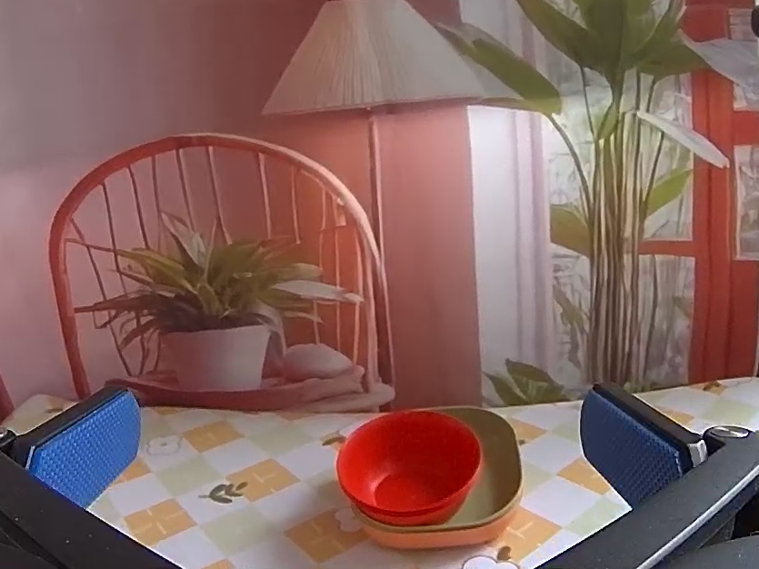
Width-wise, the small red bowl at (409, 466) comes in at 11.9cm.
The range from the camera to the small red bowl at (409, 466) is 57.8cm.
